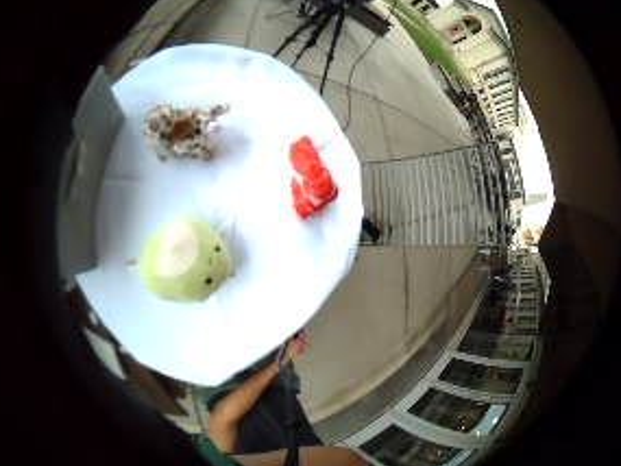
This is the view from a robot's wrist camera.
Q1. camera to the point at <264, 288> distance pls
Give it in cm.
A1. 30.6 cm

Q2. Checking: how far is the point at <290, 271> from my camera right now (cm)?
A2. 32.9 cm

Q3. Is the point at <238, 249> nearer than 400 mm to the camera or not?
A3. yes

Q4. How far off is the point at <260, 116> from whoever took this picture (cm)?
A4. 29.8 cm

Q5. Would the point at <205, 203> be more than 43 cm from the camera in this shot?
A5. no

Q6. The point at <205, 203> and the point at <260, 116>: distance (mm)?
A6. 215 mm

